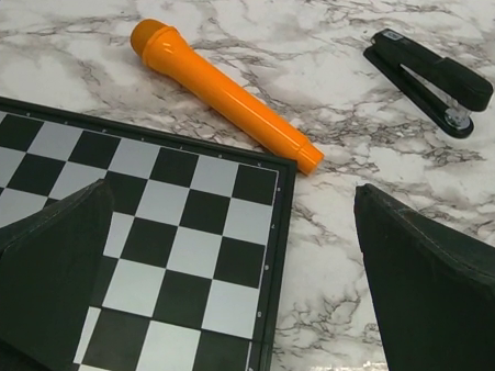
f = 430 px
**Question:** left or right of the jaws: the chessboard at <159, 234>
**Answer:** left

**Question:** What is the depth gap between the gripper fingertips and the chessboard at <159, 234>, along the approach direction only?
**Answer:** approximately 7.7 centimetres

